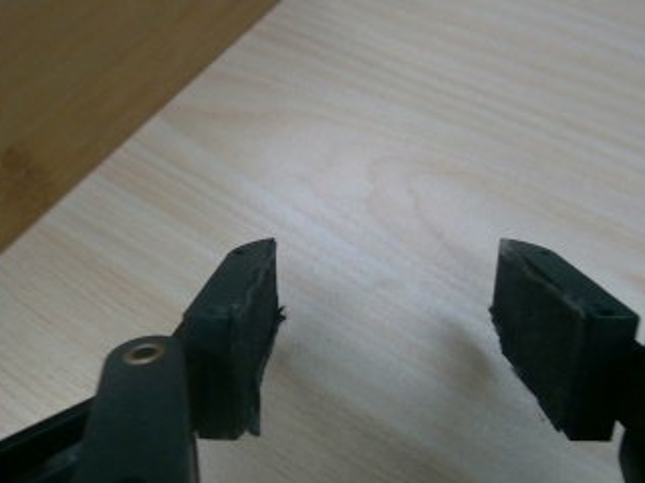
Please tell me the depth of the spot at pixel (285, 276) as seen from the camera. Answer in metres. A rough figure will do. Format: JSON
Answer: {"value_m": 0.12}
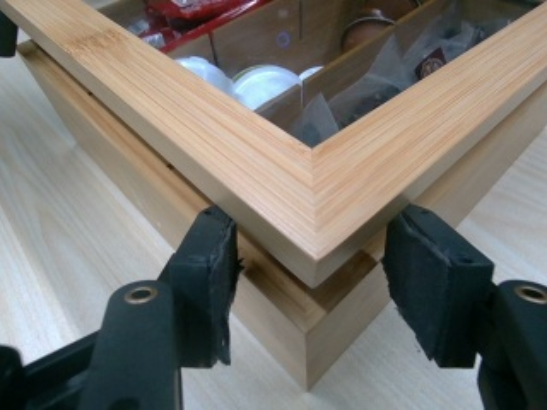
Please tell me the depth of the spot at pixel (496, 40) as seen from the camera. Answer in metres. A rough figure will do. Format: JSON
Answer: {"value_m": 0.13}
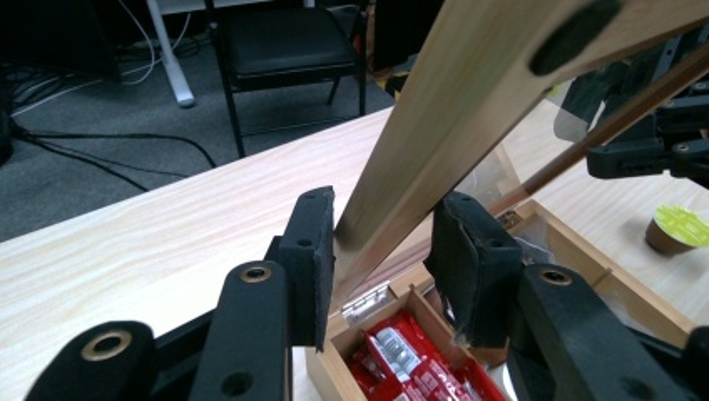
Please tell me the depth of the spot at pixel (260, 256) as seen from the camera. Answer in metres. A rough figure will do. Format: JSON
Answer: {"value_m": 0.35}
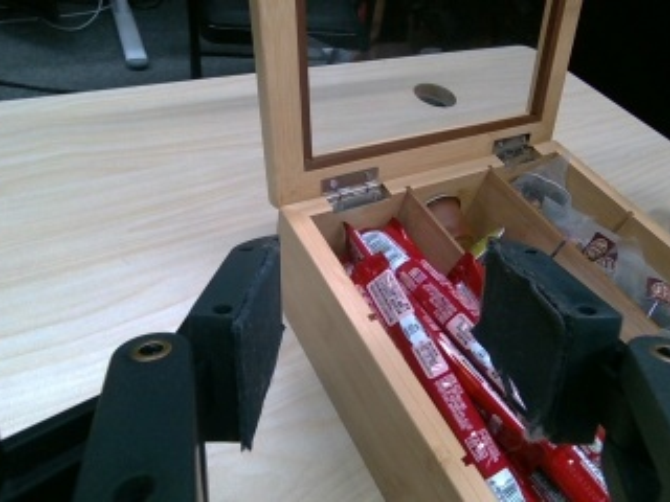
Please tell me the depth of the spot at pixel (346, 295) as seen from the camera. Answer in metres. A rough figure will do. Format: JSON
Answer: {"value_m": 0.21}
